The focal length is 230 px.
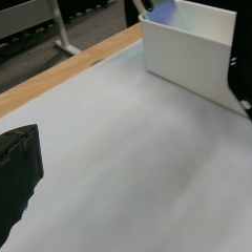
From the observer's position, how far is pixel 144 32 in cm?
35.0

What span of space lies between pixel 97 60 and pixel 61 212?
344mm

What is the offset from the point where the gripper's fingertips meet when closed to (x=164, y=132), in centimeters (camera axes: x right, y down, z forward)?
(3.9, 0.2, 19.4)

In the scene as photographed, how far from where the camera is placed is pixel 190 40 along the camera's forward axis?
29.9 cm

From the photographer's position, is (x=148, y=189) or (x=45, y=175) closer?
(x=148, y=189)

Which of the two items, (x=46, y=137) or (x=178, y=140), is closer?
(x=178, y=140)

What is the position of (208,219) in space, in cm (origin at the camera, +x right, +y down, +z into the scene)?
(8.2, 9.2, 22.3)

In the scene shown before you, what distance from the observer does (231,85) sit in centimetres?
20.2

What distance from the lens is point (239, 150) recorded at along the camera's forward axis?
0.28 metres

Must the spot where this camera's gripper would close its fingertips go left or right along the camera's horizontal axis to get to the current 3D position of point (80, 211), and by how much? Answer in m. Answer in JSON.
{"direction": "left", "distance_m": 0.061}

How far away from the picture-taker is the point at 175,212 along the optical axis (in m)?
0.23

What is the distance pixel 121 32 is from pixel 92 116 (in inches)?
12.90

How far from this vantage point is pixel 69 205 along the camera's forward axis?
24.8 cm

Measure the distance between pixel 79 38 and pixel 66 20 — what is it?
42.5 centimetres

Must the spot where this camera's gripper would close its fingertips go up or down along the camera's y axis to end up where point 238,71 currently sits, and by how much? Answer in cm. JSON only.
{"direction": "up", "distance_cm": 5.5}

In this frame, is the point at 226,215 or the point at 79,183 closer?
the point at 226,215

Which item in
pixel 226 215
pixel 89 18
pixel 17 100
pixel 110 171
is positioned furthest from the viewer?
pixel 89 18

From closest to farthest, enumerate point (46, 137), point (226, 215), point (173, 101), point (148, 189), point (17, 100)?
point (226, 215), point (148, 189), point (46, 137), point (173, 101), point (17, 100)

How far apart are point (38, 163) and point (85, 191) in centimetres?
18.1

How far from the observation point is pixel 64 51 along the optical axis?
186.2 centimetres

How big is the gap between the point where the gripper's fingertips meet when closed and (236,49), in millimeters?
144

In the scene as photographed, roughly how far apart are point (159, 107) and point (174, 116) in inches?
1.12

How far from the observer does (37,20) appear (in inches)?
64.40

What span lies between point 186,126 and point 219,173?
8.0cm

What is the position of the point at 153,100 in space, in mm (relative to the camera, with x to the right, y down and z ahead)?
(43, -40, 354)

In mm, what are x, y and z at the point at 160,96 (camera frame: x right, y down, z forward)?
(54, -47, 359)

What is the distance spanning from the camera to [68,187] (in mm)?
263
